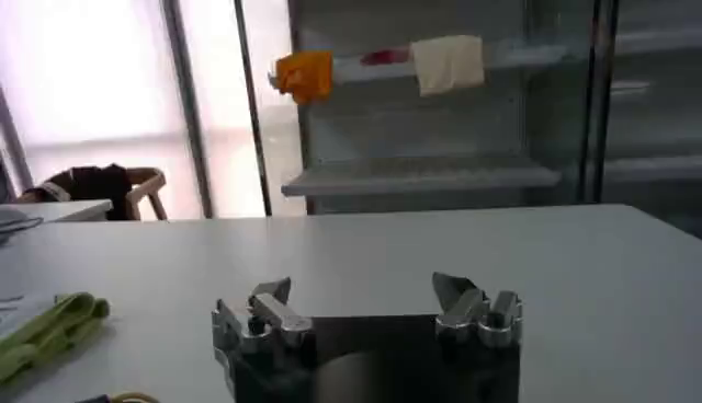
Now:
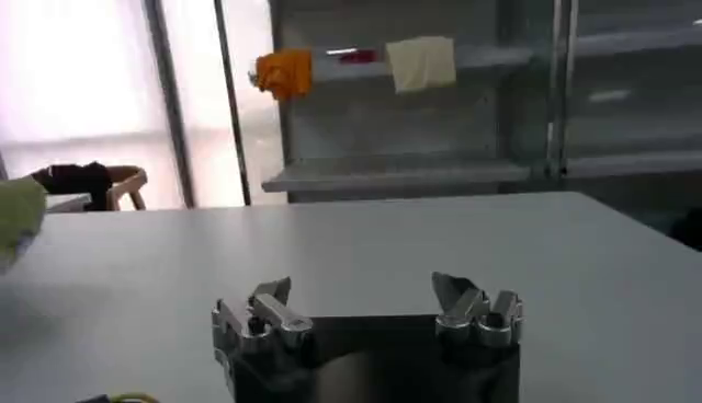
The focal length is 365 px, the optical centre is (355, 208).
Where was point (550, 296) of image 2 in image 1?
[629, 339]
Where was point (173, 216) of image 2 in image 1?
[196, 227]
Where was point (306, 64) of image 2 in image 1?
[327, 65]
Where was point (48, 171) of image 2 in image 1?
[69, 173]
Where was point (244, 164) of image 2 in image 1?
[263, 167]
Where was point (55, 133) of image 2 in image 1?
[75, 134]
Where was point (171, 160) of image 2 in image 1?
[189, 161]
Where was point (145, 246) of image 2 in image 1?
[168, 263]
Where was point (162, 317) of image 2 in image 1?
[192, 353]
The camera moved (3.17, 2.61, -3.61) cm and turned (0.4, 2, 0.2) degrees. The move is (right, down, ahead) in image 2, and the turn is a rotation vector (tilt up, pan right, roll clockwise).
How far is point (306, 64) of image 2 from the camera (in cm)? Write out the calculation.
Match in image 1: (327, 65)
Lens distortion: small
With the camera's turn undone = (327, 65) rotated by (-0.4, -2, -0.2) degrees = (314, 68)
Parallax in x = 314 - 306 = 8 px, too small to triangulate
Depth by eye ≈ 116.2 cm
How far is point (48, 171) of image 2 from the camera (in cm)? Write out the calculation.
Match in image 1: (69, 173)
Lens distortion: small
With the camera's turn undone = (69, 173) rotated by (-0.4, -2, -0.2) degrees = (48, 176)
Parallax in y = 176 - 171 = 5 px, too small to triangulate
Depth by eye ≈ 174.8 cm
